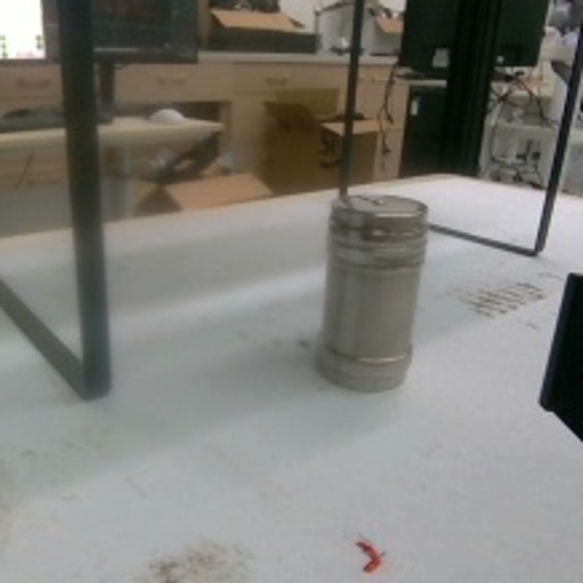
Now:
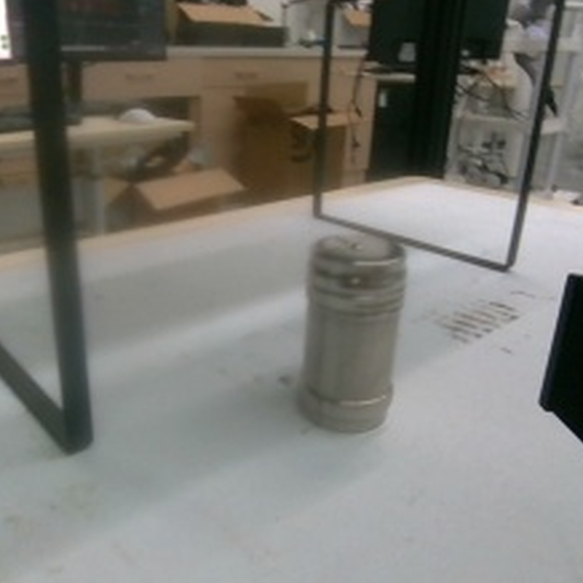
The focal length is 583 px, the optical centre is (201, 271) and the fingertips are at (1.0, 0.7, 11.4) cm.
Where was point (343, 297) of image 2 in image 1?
[363, 250]
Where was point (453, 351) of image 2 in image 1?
[476, 324]
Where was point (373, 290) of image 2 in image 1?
[393, 242]
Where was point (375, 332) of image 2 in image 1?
[395, 288]
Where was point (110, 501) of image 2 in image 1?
[126, 442]
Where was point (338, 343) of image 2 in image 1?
[357, 298]
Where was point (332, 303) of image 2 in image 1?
[352, 257]
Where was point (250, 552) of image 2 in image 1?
[262, 490]
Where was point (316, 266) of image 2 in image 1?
[337, 220]
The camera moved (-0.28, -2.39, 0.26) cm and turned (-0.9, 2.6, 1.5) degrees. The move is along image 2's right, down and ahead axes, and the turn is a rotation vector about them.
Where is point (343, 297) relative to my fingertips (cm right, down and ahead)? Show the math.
Match in image 1: (363, 250)
Lens distortion: small
Corrected for the turn = (363, 250) rotated by (0.9, -2.6, -1.5) degrees = (334, 237)
Parallax in y = 237 - 297 = -60 px
Pixels from centre = 237 - 271 = -34 px
Depth = (focal length * move down - pixels from centre * move ahead) / parallax = (583 * (-2.39) - (-34) * 0.26) / (-60) = (-1393.37 - (-8.84)) / (-60) = -1384.53 / (-60) = 23.1 cm
Right of the camera = (x - centre x) * depth / focal length = (343 - 201) * 23.1 / 583 = 5.6 cm
Down from the camera = (y - centre y) * depth / focal length = (297 - 271) * 23.1 / 583 = 1.0 cm
Offset = (right, down, depth) - fingertips = (5.6, 1.0, 23.1) - (1.0, 0.7, 11.4) = (4.6, 0.3, 11.7) cm
Is that point where the fingertips would close? no
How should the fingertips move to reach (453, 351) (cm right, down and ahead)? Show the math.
Match in image 1: (476, 324)
Lens distortion: small
Corrected for the turn = (476, 324) rotated by (0.9, -2.6, -1.5) degrees = (445, 307)
Parallax in y = 307 - 351 = -44 px
Pixels from centre = 307 - 271 = 36 px
Depth = (focal length * move down - pixels from centre * move ahead) / parallax = (583 * (-2.39) - 36 * 0.26) / (-44) = (-1393.37 - 9.36) / (-44) = -1402.73 / (-44) = 31.9 cm
Right of the camera = (x - centre x) * depth / focal length = (453 - 201) * 31.9 / 583 = 13.8 cm
Down from the camera = (y - centre y) * depth / focal length = (351 - 271) * 31.9 / 583 = 4.4 cm
Offset = (right, down, depth) - fingertips = (13.8, 4.4, 31.9) - (1.0, 0.7, 11.4) = (12.8, 3.7, 20.5) cm
Is that point where the fingertips would close? no
